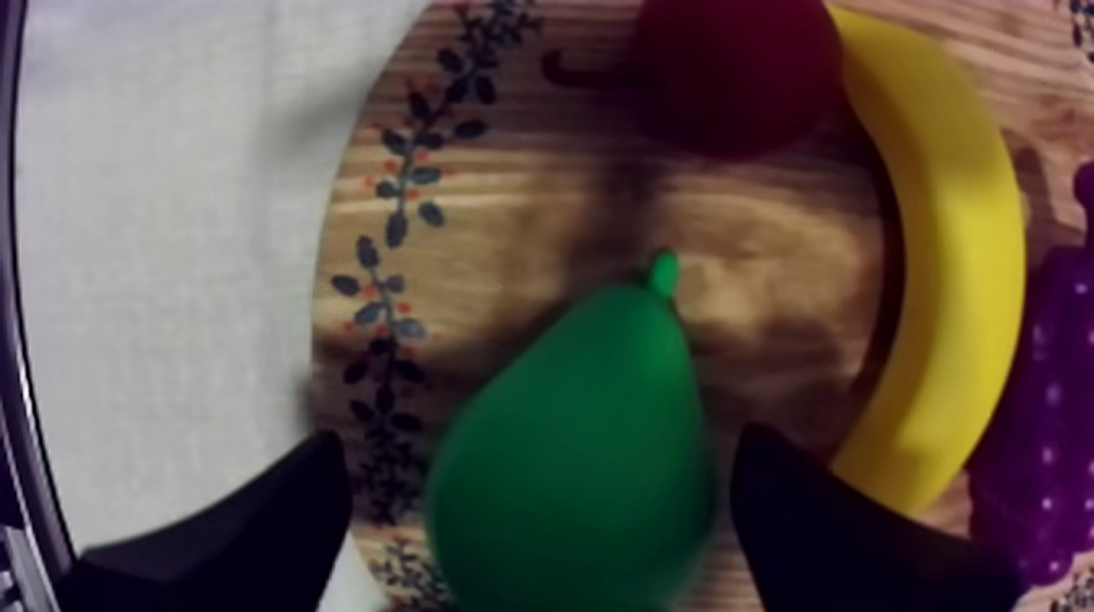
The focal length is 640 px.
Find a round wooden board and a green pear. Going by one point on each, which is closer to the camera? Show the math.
Round wooden board: pixel (767, 277), depth ≈ 15.7 cm
Green pear: pixel (570, 458), depth ≈ 11.2 cm
Comparison: 11.2 < 15.7
Closer: green pear
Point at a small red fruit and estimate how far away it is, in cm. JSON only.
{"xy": [735, 67], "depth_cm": 11.3}
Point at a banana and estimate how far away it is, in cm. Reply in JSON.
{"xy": [953, 244], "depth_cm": 12.3}
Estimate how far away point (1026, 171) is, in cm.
14.9
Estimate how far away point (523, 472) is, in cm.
11.2
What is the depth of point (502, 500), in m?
0.113
